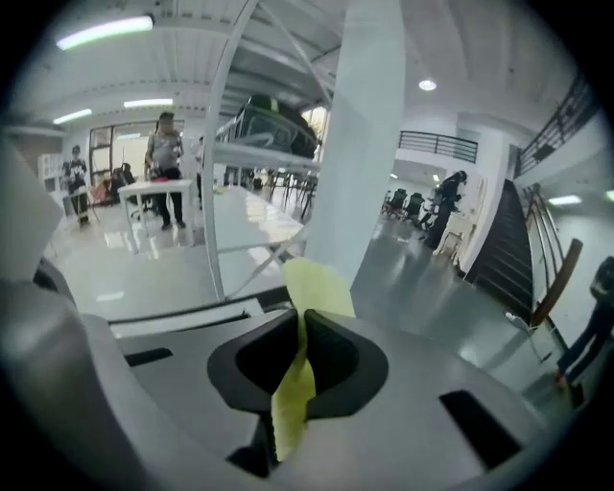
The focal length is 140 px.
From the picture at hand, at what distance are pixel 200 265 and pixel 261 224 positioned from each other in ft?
3.134

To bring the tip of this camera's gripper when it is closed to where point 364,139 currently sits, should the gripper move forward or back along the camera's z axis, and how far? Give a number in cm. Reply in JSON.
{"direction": "forward", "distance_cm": 34.3}

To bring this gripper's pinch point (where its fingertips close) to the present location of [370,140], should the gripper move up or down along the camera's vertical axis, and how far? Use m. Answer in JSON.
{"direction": "up", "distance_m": 0.429}

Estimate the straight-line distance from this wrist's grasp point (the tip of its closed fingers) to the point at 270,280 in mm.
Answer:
1052

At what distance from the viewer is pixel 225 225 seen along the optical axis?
801 mm

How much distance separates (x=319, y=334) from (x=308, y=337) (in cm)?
1.9

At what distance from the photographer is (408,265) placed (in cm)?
175.9

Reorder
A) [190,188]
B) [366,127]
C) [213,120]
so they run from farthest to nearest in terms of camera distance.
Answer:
[190,188] → [366,127] → [213,120]

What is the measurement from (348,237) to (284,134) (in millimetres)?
521

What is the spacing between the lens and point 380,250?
203.2cm

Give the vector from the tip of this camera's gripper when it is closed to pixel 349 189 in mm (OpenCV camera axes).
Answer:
(195, -253, 436)

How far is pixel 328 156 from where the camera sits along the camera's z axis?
0.549m

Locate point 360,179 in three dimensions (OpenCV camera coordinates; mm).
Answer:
(230, -239, 530)

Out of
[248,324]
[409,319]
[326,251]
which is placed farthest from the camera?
[409,319]

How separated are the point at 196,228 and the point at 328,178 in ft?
7.223

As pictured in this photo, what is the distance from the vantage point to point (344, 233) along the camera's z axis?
2.024ft

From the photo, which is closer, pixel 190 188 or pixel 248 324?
pixel 248 324

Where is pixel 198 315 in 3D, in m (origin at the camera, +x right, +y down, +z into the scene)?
(-0.162, 0.118, 0.181)

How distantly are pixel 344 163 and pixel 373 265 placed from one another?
1.507m

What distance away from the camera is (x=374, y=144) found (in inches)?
18.51

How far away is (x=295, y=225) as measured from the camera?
0.979 metres

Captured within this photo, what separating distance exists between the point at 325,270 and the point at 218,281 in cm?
61.8

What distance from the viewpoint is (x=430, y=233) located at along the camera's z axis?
2355 millimetres

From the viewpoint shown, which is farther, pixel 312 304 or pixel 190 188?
pixel 190 188

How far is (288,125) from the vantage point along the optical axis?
1.617 feet

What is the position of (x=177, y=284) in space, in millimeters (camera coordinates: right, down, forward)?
(-1107, 399, 1018)

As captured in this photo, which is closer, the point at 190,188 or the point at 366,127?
the point at 366,127
